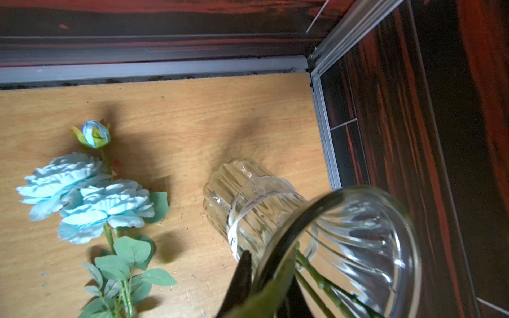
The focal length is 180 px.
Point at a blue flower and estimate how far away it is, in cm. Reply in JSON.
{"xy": [73, 171], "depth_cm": 18.3}
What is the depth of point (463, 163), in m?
0.192
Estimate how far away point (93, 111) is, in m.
0.238
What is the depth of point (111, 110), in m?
0.244
